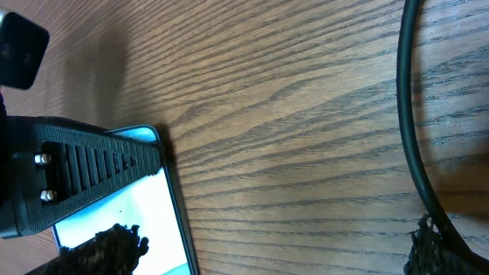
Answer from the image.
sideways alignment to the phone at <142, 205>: left 4 inches
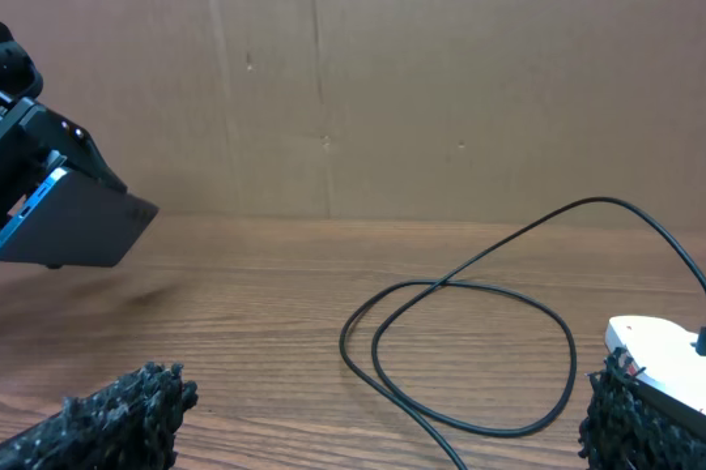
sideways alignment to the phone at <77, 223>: left 10 inches
